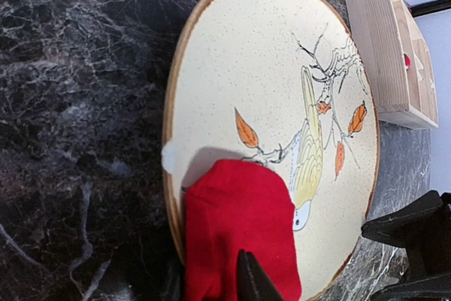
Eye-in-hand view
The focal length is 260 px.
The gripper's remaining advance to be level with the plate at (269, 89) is 70 mm.
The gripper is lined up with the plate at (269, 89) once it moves 33 mm to the right and 47 mm up.
